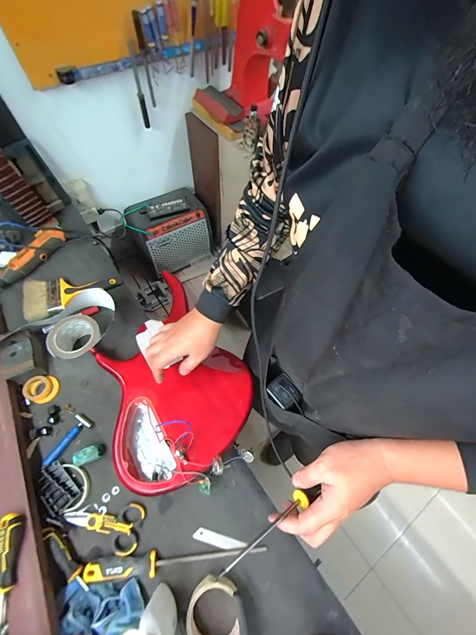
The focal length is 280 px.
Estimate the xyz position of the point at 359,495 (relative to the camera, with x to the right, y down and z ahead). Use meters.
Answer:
(0.153, 0.223, 0.347)

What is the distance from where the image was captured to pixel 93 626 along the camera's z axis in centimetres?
41.5

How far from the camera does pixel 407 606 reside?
1050 mm

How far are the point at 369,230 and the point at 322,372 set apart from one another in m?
0.16

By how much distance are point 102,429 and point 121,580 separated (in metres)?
0.26

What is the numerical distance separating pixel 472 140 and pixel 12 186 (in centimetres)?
99.0

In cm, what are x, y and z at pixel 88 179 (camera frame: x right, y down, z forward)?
(-54.8, -50.3, 101.0)

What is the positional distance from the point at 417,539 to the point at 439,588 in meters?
0.16

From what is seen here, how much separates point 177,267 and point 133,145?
48.0 centimetres

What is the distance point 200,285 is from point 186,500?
34.15 inches

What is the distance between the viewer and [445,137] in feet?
0.51

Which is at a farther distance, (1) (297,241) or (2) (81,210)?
(2) (81,210)

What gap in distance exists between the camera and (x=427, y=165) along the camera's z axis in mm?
164

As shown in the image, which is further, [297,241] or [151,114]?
[151,114]

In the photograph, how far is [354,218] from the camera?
21.4 cm

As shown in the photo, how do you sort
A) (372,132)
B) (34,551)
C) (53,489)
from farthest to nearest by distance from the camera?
(53,489) → (34,551) → (372,132)

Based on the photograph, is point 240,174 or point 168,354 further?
point 240,174

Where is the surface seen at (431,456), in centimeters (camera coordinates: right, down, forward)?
(23.0, 16.5, 32.9)

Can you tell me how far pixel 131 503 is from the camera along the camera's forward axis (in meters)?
0.52

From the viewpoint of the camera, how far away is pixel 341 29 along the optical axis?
0.593 feet

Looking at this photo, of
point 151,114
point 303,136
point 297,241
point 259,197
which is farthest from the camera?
point 151,114

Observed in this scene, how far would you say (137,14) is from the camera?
706mm

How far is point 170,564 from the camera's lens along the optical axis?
19.24 inches
